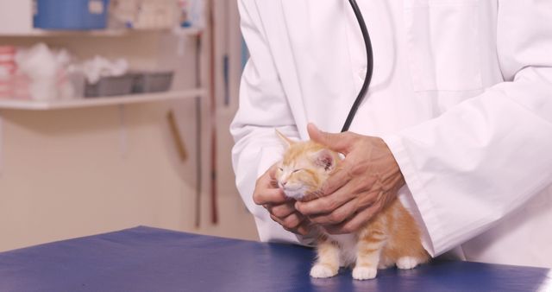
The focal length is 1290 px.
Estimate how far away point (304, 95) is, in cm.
197.2
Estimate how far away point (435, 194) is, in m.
1.764
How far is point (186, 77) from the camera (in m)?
4.033
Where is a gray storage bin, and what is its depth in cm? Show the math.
Location: (110, 86)
Edge pixels: (84, 92), (133, 82)
Apparent span = √((133 - 84)² + (92 - 82)²) = 50 px
Physical span ≈ 13.0 cm
Distance = focal length × physical span / apparent span = 1290 × 13.0 / 50 = 335.4 cm
